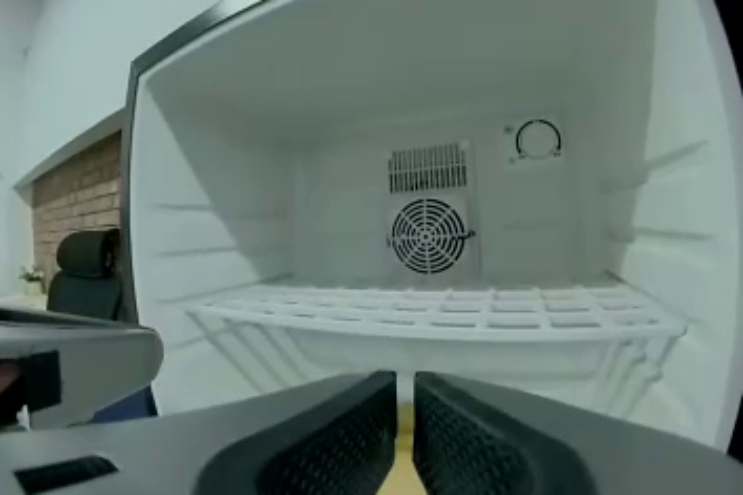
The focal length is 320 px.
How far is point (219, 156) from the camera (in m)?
0.291
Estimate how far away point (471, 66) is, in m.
0.244
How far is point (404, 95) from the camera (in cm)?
30.3
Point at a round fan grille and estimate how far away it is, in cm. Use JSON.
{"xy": [429, 233], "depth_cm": 34.3}
